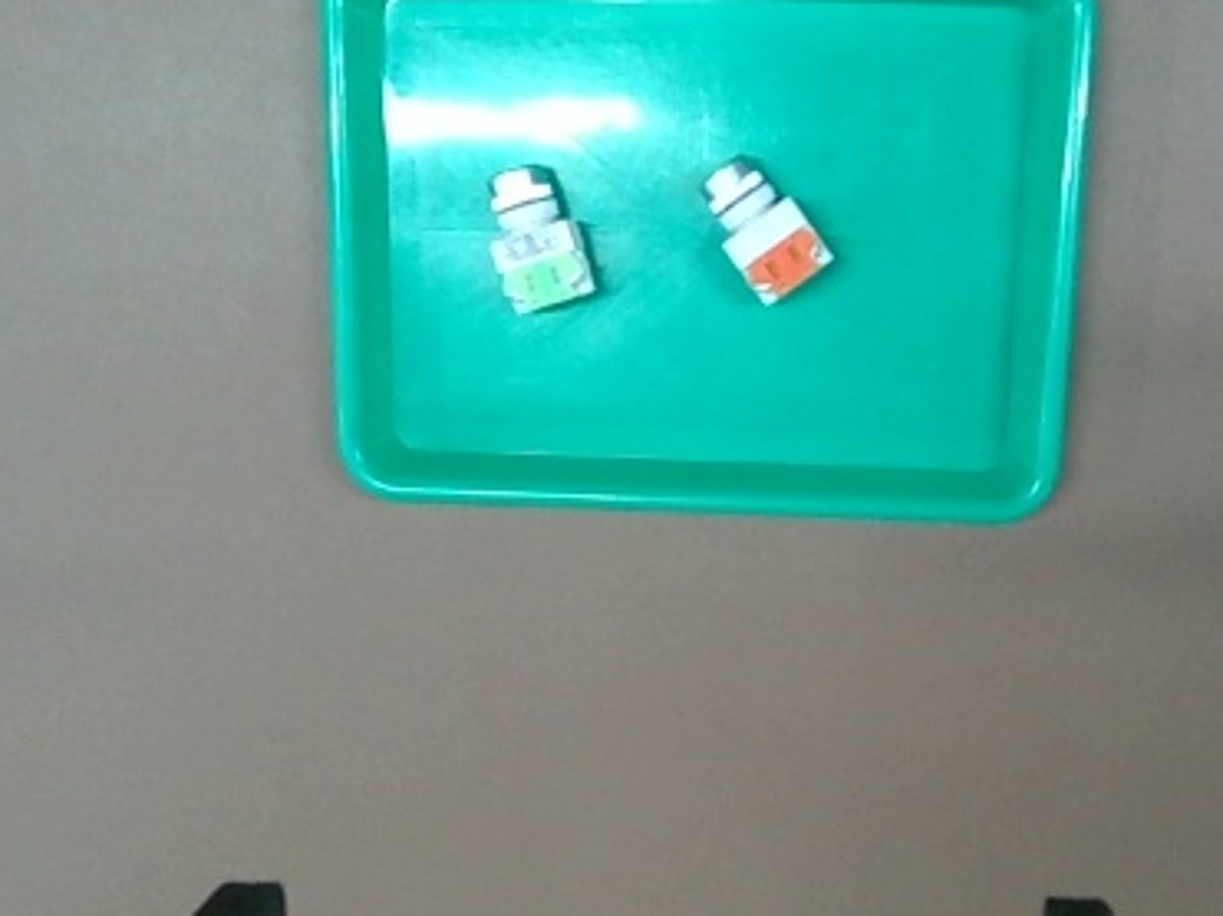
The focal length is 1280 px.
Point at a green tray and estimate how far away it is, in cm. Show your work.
Pixel: (901, 80)
Endpoints: (333, 221), (1078, 235)
Apparent size = sqrt((1078 - 333)^2 + (235 - 221)^2) = 745 px
Real size ≈ 33.8 cm
Depth = focal length * real size / apparent size = 1280 * 33.8 / 745 = 58.1 cm
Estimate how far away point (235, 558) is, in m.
0.639
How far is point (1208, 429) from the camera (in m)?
0.611
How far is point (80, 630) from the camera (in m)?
0.650
